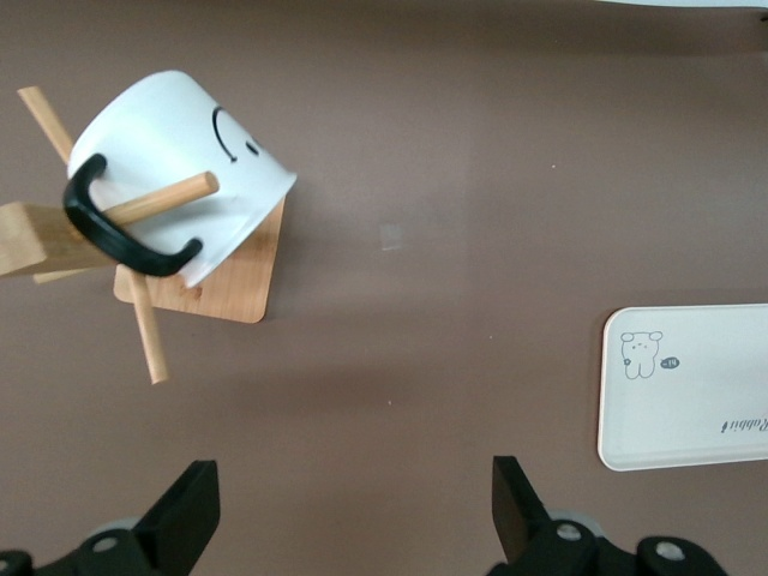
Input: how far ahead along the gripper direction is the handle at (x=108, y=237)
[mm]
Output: About 41 millimetres.
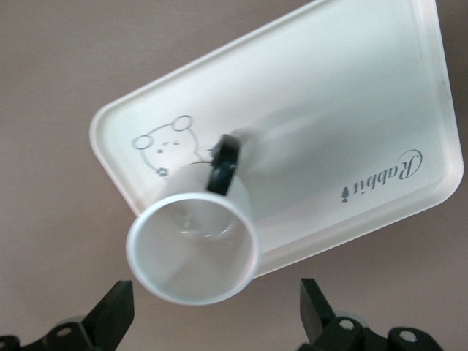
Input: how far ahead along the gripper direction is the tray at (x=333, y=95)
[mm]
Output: About 98 millimetres.
